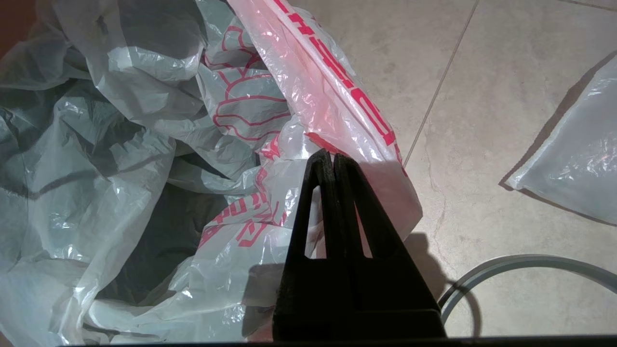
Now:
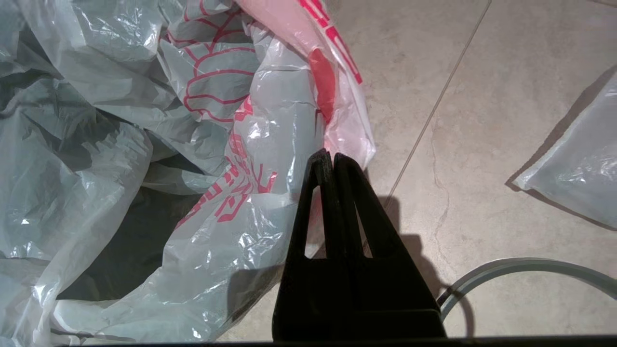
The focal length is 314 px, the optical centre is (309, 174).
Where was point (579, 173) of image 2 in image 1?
[567, 171]
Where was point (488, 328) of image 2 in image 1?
[491, 324]
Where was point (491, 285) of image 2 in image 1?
[491, 283]
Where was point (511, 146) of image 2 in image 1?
[503, 147]
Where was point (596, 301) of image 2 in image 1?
[592, 293]
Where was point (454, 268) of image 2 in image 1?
[454, 268]
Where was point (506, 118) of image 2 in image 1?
[496, 120]
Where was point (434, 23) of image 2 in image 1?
[421, 32]
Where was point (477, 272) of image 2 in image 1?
[477, 270]
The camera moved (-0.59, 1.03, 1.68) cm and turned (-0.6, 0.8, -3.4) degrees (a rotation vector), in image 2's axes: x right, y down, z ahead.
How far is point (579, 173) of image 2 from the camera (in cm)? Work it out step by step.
Same point in image 1: (567, 171)
Lens distortion: small
With the camera's turn undone = (567, 171) rotated by (0.6, -0.8, 3.4) degrees = (560, 183)
Parallax in x = 560 - 579 = -19 px
Pixels from centre = 560 - 309 = 251 px
Depth = (focal length · move right - pixels from centre · move ahead) / parallax = (314 · (-0.59) - 251 · 1.68) / (-19) = (-185.26 - 421.68) / (-19) = -606.94 / (-19) = 31.9 cm
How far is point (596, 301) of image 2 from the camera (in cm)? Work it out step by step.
Same point in image 1: (592, 293)
Lens distortion: small
With the camera's turn undone = (592, 293) rotated by (0.6, -0.8, 3.4) degrees = (576, 304)
Parallax in x = 576 - 596 = -20 px
Pixels from centre = 576 - 309 = 267 px
Depth = (focal length · move right - pixels from centre · move ahead) / parallax = (314 · (-0.59) - 267 · 1.68) / (-20) = (-185.26 - 448.56) / (-20) = -633.82 / (-20) = 31.7 cm
